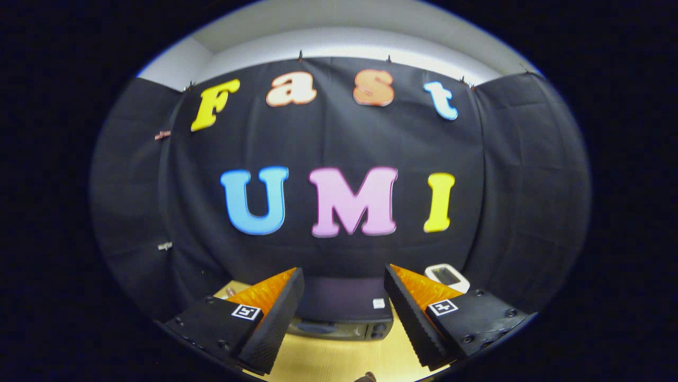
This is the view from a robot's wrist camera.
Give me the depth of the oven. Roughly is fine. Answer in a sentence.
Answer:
Its depth is about 340 millimetres.
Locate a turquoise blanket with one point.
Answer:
I don't see a turquoise blanket.
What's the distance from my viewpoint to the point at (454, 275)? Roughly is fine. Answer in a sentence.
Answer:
It's roughly 449 millimetres from the lens.
